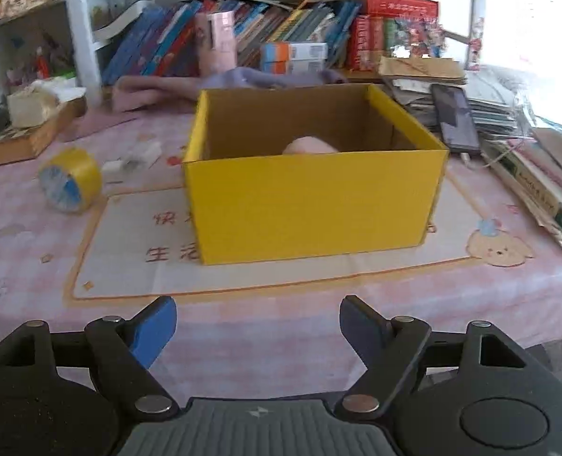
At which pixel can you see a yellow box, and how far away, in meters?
(315, 201), 0.311 meters

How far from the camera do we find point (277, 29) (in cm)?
72.9

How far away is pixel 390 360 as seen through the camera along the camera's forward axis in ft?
0.246

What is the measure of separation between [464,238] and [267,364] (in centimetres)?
26.6

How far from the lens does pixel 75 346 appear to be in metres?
0.076

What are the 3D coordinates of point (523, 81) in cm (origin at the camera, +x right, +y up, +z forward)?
(81.5, 47.4, 89.4)

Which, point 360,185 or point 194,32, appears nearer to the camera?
point 360,185

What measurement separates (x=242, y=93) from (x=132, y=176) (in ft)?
0.663

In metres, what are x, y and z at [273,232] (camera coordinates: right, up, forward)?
(-0.007, -0.004, 0.329)

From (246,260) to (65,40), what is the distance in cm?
95.1

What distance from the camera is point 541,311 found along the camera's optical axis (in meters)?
0.361

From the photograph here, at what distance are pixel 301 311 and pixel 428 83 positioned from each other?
535 millimetres

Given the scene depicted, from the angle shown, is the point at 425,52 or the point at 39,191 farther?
the point at 425,52

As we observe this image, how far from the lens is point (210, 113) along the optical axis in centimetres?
45.3

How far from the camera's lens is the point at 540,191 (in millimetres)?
424

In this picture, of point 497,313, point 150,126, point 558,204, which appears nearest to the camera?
point 497,313

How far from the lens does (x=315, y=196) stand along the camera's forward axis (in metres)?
0.308

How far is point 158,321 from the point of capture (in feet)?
0.352
